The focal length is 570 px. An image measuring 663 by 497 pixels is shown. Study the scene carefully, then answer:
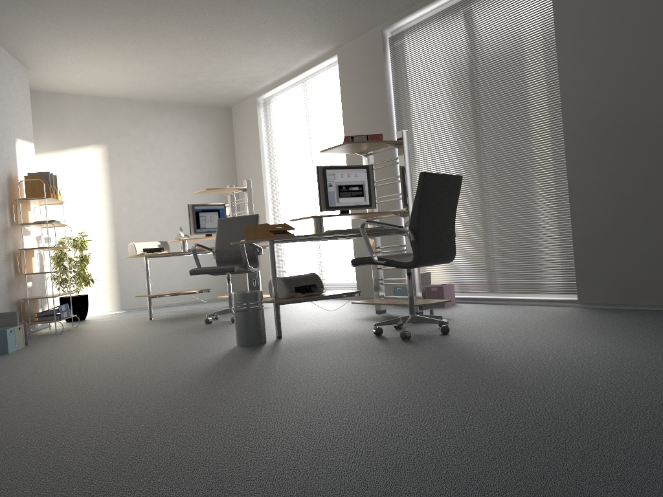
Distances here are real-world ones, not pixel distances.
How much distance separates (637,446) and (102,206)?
7.51 metres

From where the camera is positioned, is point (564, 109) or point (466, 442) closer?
point (466, 442)

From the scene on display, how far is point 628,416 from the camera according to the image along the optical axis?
184 centimetres

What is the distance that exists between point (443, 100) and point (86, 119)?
493cm

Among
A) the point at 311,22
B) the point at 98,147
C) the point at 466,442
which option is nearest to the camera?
the point at 466,442

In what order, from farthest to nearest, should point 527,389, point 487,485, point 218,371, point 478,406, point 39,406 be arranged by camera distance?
point 218,371
point 39,406
point 527,389
point 478,406
point 487,485

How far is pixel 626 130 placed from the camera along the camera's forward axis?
416 cm

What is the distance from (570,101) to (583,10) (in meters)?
0.67

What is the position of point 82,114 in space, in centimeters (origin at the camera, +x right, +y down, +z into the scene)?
(-336, -181, 776)

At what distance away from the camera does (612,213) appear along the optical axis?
4.28 meters

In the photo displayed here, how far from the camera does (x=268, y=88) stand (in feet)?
26.7

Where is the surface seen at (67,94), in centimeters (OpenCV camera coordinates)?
(-353, -205, 766)

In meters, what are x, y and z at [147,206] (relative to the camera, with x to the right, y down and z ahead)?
(-2.64, -0.61, 8.21)

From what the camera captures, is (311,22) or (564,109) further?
(311,22)

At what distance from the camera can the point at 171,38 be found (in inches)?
240

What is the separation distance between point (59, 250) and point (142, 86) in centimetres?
241

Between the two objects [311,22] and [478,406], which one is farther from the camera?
[311,22]

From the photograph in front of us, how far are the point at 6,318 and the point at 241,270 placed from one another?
2038mm

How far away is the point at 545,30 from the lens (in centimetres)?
470

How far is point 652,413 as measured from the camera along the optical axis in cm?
185

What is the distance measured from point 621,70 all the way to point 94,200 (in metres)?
6.48

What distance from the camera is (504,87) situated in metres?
5.06

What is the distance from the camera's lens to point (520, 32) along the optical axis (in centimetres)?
490
